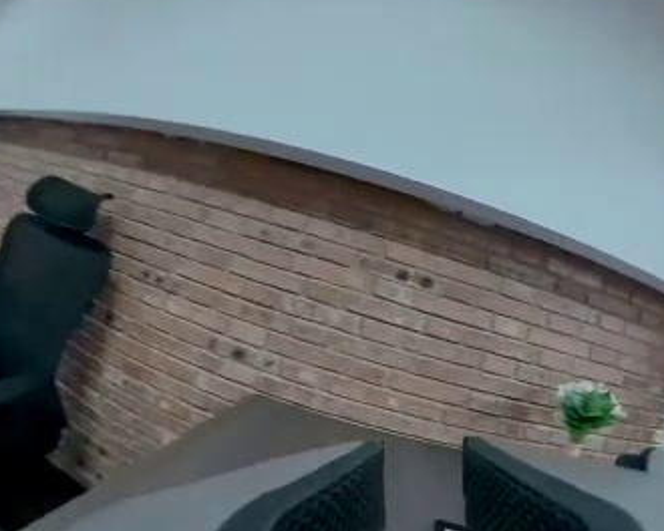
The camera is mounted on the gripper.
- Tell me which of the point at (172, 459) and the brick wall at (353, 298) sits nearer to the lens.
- The point at (172, 459)
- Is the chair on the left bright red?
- No, the chair on the left is black.
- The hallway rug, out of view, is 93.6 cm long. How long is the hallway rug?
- The hallway rug is 93.6 cm long.
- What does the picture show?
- A tilted view from a gripper camera shows a brick wall under a pale ceiling, with a black office chair on the left and a small plant with white flowers on the right.
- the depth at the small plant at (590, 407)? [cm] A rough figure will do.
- Approx. 50 cm
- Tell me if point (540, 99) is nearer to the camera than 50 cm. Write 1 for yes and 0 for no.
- 0
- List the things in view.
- A brick wall, a pale ceiling, a black chair with a headrest, a plant with white flowers, and two dark gripper fingers.
